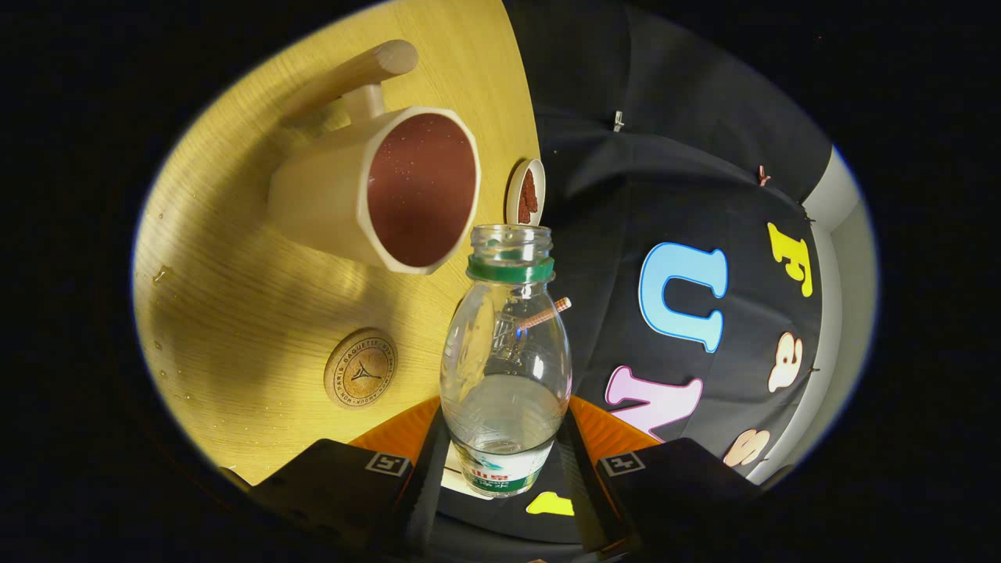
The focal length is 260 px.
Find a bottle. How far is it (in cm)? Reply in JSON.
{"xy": [505, 358], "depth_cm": 9.3}
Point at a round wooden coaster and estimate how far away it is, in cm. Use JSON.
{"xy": [360, 370], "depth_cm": 20.7}
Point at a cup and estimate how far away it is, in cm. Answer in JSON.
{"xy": [411, 177], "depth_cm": 12.0}
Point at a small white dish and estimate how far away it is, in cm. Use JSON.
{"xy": [529, 165], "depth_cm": 46.1}
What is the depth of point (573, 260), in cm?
67.1
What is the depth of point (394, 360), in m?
0.258
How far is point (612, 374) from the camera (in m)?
0.563
